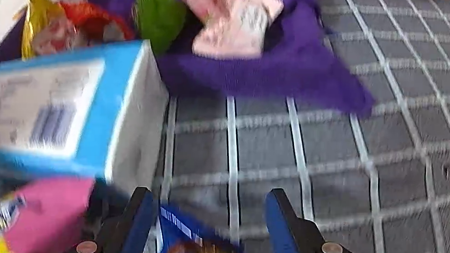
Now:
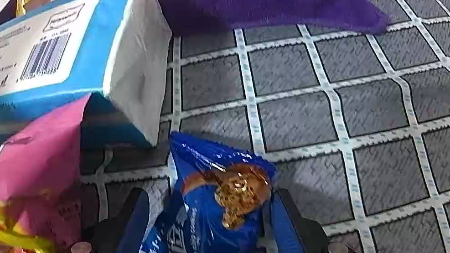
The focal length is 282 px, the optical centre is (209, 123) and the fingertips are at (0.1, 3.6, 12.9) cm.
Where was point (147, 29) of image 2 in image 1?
[146, 105]
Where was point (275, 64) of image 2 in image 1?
[259, 141]
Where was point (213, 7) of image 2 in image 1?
[209, 79]
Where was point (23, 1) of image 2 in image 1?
[30, 33]
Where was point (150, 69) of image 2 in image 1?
[146, 140]
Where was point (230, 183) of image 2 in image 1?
out of view
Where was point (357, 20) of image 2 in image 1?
[344, 101]
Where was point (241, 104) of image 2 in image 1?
[224, 180]
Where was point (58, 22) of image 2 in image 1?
[63, 86]
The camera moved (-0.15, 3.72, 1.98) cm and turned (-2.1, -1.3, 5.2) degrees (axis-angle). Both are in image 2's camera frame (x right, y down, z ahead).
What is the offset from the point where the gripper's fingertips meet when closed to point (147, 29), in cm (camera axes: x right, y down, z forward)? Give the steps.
In image 1: (146, 105)
Lens distortion: too large to triangulate
Depth ≈ 14.4 cm
Right of the camera ≈ -3.3 cm
Down from the camera ≈ -5.1 cm
Offset = (right, down, depth) - fingertips = (-3.3, -5.1, 14.4) - (0.1, 3.6, 12.9) = (-3.4, -8.7, 1.5) cm
Between the fingers? no
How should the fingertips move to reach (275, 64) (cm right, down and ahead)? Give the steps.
In image 1: (259, 141)
Lens distortion: small
Corrected for the turn = (259, 141) rotated by (2.1, 1.3, -5.2) degrees = (267, 126)
Shift in y = 126 - 64 = 62 px
Pixels from centre = 126 - 123 = 3 px
Depth = (focal length * move down - pixels from centre * move ahead) / shift = (282 * 3.72 - 3 * 1.98) / 62 = (1049.04 - 5.94) / 62 = 1043.1 / 62 = 16.8 cm
Right of the camera ≈ 4.0 cm
Down from the camera ≈ -3.7 cm
Offset = (right, down, depth) - fingertips = (4.0, -3.7, 16.8) - (0.1, 3.6, 12.9) = (3.9, -7.3, 3.9) cm
Between the fingers? no
